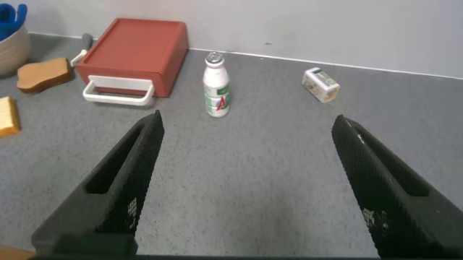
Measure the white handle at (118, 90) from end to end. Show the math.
True size ~ 15.6 cm
Edge pixels: (84, 88), (153, 93)
Size in pixels = sqrt((153 - 84)**2 + (93 - 88)**2) = 69 px
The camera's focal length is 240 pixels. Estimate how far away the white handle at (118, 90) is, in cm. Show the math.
Depth = focal length * true size / size in pixels = 240 * 15.6 / 69 = 54.3 cm
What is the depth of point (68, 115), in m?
0.526
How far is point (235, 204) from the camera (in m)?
0.402
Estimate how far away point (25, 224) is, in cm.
38.4
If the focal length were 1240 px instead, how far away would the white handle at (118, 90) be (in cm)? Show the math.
Depth = focal length * true size / size in pixels = 1240 * 15.6 / 69 = 280.3 cm
